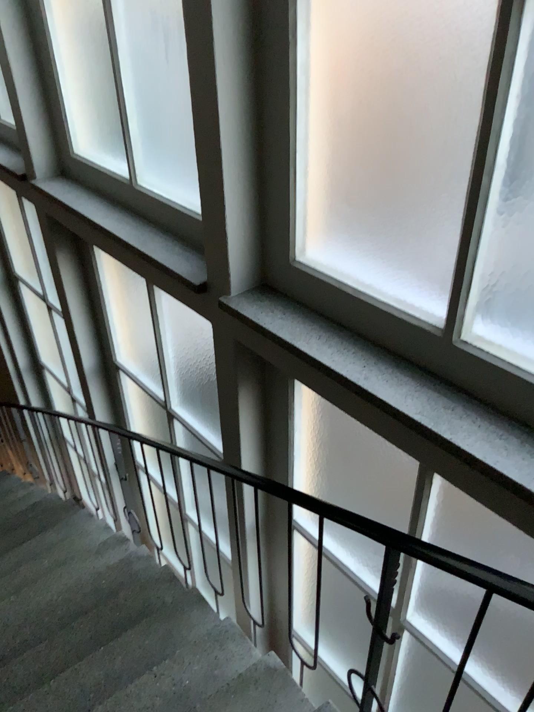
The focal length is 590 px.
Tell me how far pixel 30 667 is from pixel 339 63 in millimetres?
2700

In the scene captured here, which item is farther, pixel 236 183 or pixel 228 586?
pixel 228 586

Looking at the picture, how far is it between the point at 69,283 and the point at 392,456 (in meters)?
2.27

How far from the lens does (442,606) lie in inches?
81.9

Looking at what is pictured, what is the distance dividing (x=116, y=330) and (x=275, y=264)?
6.35 feet

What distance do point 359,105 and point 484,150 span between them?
1.26ft

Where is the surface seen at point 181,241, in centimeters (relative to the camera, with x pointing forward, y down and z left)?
(242, -44, 35)

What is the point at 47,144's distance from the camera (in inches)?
122

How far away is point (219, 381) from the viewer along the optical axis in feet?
7.41

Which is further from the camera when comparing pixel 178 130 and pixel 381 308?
pixel 178 130

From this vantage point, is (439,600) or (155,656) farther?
(155,656)

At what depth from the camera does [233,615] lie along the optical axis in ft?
9.41

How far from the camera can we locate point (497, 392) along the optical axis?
1476mm

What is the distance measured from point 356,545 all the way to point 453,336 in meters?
1.23

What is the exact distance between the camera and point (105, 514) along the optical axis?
396 cm

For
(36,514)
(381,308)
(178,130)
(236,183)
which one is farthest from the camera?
(36,514)

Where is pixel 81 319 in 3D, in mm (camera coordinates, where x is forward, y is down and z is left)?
(3557, -171, 1115)

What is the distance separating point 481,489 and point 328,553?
1167 mm

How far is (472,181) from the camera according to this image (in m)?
1.33

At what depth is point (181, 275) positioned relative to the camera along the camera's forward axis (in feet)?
7.35

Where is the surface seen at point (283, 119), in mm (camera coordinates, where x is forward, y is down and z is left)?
(1727, -668, -52)

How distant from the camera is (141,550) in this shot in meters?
3.45

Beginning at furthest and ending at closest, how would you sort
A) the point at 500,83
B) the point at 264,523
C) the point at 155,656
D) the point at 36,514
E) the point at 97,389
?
1. the point at 36,514
2. the point at 97,389
3. the point at 264,523
4. the point at 155,656
5. the point at 500,83
